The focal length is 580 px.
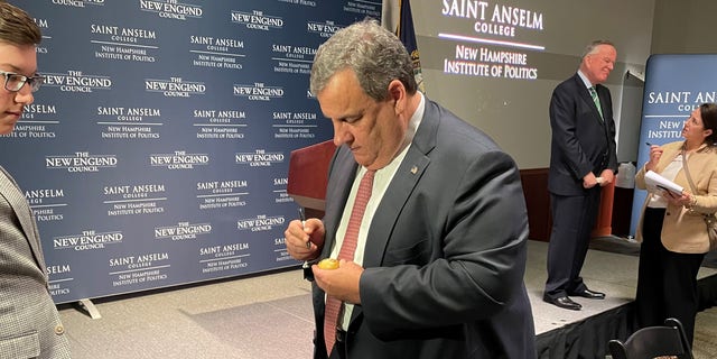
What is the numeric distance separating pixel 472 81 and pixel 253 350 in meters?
3.53

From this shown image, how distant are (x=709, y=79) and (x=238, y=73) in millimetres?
4671

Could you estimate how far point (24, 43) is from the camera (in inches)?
48.3

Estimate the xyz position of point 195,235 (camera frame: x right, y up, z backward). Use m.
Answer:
(-1.10, -0.38, -3.90)

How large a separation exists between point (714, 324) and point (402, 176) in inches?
168

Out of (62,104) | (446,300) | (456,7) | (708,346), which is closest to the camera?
(446,300)

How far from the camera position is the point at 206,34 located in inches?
150

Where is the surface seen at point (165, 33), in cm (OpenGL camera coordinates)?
(-121, 92, -362)

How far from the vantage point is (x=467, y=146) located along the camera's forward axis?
1152 millimetres

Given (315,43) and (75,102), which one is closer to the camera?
(75,102)

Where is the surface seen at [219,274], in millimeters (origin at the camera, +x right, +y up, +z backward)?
(-983, -667, -4066)

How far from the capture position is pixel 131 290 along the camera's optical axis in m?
3.66

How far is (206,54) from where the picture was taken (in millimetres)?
3816

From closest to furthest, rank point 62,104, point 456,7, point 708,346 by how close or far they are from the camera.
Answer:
point 62,104 → point 708,346 → point 456,7

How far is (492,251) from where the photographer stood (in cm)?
108

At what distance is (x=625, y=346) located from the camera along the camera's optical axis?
1.95 metres

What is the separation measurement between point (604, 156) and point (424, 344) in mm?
3277

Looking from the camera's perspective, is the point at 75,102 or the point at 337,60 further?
the point at 75,102

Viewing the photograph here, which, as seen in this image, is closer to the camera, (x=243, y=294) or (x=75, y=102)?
(x=75, y=102)

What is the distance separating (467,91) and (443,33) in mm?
639

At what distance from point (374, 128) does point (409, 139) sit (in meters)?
0.10

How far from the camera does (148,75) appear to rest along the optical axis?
11.8ft

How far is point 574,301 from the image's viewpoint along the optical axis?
13.4ft
